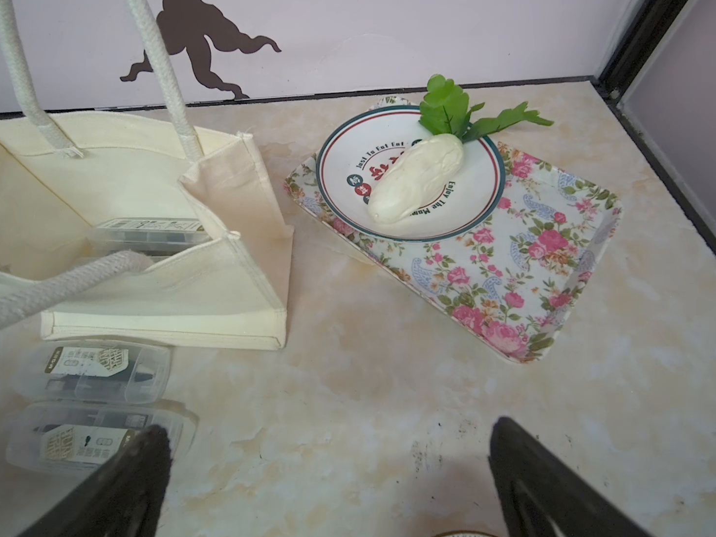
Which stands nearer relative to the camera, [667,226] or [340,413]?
[340,413]

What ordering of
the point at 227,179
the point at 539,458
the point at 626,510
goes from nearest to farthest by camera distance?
1. the point at 539,458
2. the point at 227,179
3. the point at 626,510

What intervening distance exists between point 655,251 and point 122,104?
2.389ft

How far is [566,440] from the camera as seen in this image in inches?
10.33

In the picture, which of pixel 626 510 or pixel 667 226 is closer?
pixel 626 510

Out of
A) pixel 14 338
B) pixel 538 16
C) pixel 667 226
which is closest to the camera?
pixel 14 338

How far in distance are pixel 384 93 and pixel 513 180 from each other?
243 millimetres

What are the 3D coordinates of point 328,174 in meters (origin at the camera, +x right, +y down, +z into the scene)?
(-0.036, -0.101, 0.369)

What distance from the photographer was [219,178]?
0.219 m

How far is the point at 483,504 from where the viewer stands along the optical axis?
241 millimetres

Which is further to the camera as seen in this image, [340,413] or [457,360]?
[457,360]

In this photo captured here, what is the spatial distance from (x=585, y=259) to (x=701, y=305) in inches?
3.72

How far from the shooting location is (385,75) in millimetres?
499

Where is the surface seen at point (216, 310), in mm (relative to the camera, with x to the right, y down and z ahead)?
(-118, 32, 264)

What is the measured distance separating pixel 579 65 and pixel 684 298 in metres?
0.366

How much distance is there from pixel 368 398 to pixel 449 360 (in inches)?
2.97

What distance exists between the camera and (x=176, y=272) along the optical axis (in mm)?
185

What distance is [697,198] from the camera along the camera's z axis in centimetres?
42.7

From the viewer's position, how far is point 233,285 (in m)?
0.224

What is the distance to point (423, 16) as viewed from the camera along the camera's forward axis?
447 millimetres

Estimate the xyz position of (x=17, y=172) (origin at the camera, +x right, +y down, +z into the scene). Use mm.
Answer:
(-280, -74, 242)

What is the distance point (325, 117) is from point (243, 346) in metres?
0.312

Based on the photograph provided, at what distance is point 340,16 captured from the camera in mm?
436
